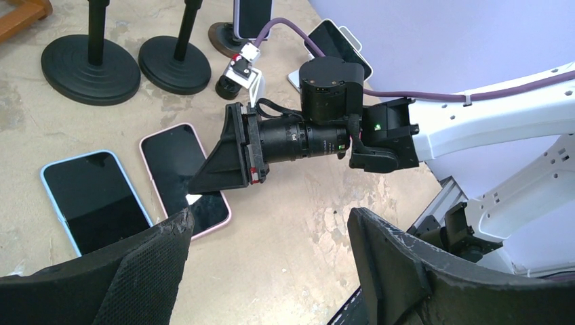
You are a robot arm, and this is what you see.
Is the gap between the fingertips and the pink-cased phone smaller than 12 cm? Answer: no
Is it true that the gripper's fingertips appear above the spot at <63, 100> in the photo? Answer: no
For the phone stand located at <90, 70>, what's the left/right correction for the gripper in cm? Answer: left by 25.7 cm
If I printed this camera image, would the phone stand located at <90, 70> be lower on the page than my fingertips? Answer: no
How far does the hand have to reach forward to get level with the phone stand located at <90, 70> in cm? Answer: 26.6 cm
